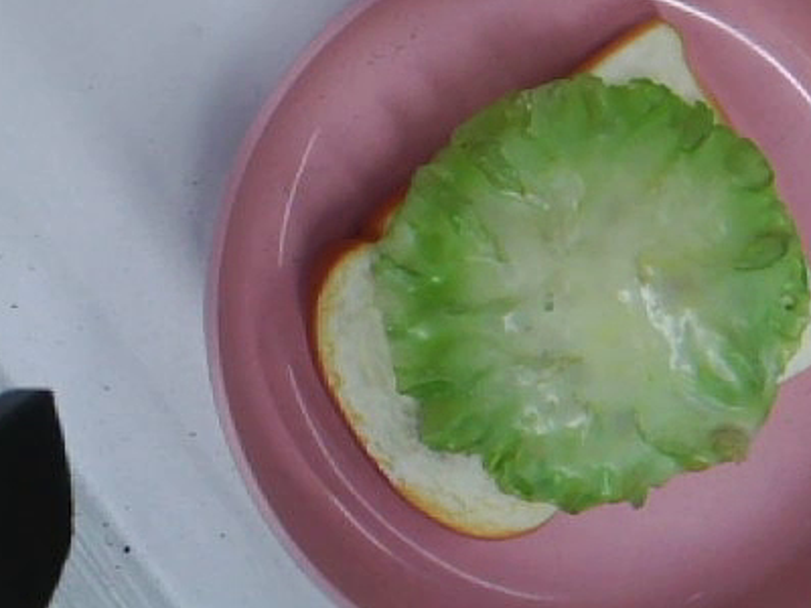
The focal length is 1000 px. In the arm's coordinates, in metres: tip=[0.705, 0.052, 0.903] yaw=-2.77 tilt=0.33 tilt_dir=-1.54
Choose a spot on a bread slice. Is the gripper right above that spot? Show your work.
Bread slice: at (355, 359)
Going straight down, the gripper lands at: (396, 286)
Offset right in the image: about -0.010 m
Offset up in the image: about -0.020 m
Image right, in the arm's axes = (cos(yaw), sin(yaw)) = (cos(-2.77), sin(-2.77)) = (-0.932, -0.363)
Image up, in the arm's axes = (-sin(yaw), cos(yaw)) = (0.363, -0.932)
Move = offset right * image right + offset up * image up = -0.010 * (-0.932, -0.363) + (-0.020) * (0.363, -0.932) = (0.002, 0.022) m
Target = tip + move = (0.705, 0.052) + (0.002, 0.022) = (0.707, 0.074) m
Distance to move = sqrt(0.002^2 + 0.022^2) = 0.022 m
Lined up (within 0.02 m)? 0.022 >= 0.02, so no
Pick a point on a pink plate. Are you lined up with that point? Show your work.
Pink plate: at (260, 215)
Going straight down, the gripper lands at: (396, 286)
Offset right in the image: about -0.035 m
Offset up in the image: about 0.017 m
Image right, in the arm's axes = (cos(yaw), sin(yaw)) = (cos(-2.77), sin(-2.77)) = (-0.932, -0.363)
Image up, in the arm's axes = (-sin(yaw), cos(yaw)) = (0.363, -0.932)
Move = offset right * image right + offset up * image up = -0.035 * (-0.932, -0.363) + 0.017 * (0.363, -0.932) = (0.039, -0.003) m
Target = tip + move = (0.705, 0.052) + (0.039, -0.003) = (0.744, 0.049) m
Distance to move = sqrt(0.039^2 + (-0.003)^2) = 0.039 m
Lined up (within 0.02 m)? 0.039 >= 0.02, so no
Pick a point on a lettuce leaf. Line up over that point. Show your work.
Lettuce leaf: at (593, 288)
Going straight down, the gripper lands at: (396, 286)
Offset right in the image: about 0.052 m
Offset up in the image: about -0.001 m
Image right, in the arm's axes = (cos(yaw), sin(yaw)) = (cos(-2.77), sin(-2.77)) = (-0.932, -0.363)
Image up, in the arm's axes = (-sin(yaw), cos(yaw)) = (0.363, -0.932)
Move = offset right * image right + offset up * image up = 0.052 * (-0.932, -0.363) + (-0.001) * (0.363, -0.932) = (-0.049, -0.018) m
Target = tip + move = (0.705, 0.052) + (-0.049, -0.018) = (0.656, 0.034) m
Distance to move = sqrt((-0.049)^2 + (-0.018)^2) = 0.052 m
Lined up already (within 0.02 m)? 0.052 >= 0.02, so no
